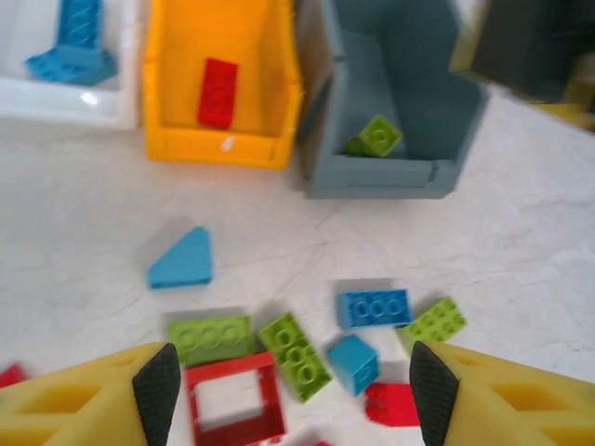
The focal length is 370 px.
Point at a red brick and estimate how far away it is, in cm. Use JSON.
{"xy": [218, 92], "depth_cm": 33.9}
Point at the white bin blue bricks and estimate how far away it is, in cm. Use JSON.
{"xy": [73, 51], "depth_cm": 28.4}
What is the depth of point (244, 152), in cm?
31.3
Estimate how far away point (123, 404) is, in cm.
6.5
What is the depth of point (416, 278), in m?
0.368
